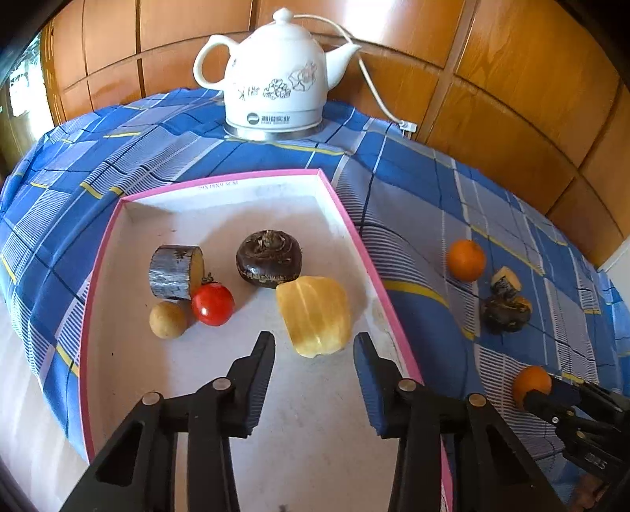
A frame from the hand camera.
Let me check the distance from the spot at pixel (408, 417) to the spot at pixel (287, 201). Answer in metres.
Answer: around 0.193 metres
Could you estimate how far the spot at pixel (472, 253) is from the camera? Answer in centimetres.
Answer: around 18.1 centimetres
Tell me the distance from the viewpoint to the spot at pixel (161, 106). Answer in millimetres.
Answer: around 375 millimetres
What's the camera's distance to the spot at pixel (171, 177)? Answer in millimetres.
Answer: around 224 millimetres
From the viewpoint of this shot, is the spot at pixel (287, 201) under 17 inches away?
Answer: yes
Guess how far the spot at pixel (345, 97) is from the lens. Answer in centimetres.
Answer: around 38.1 centimetres
